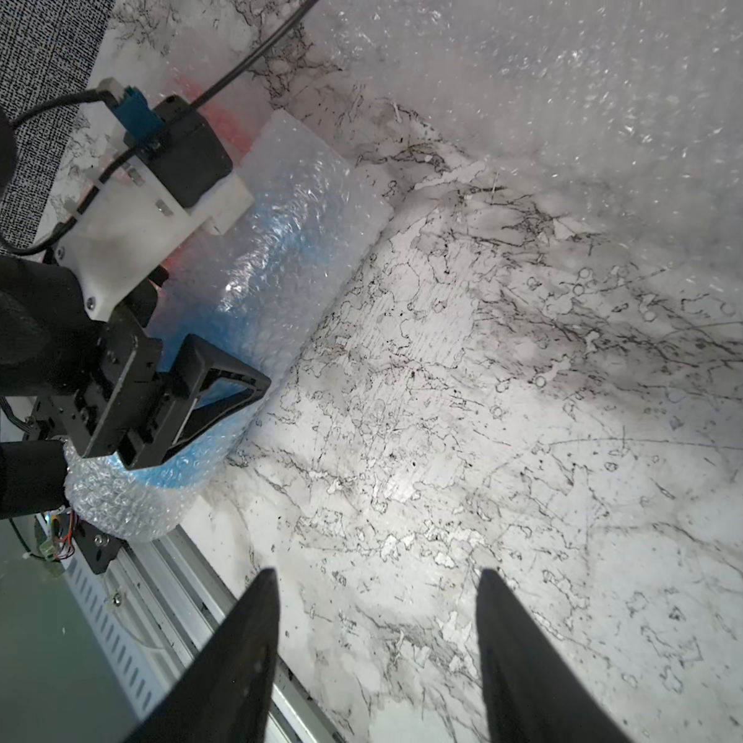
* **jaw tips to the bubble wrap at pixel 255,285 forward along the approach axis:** 170 millimeters
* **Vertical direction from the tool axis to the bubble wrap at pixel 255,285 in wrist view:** up
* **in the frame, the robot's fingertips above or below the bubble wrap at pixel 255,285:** below
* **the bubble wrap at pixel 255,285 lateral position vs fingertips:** 73 millimeters to the left
